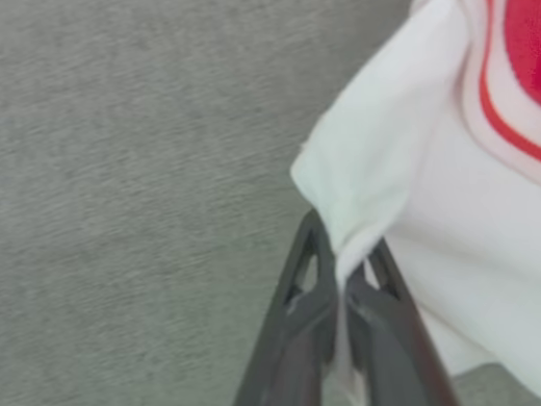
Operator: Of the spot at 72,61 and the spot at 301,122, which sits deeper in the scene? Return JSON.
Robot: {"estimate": "spot at 72,61"}
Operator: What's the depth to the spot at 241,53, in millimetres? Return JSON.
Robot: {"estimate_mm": 149}
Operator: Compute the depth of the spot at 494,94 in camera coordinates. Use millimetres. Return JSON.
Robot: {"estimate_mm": 113}
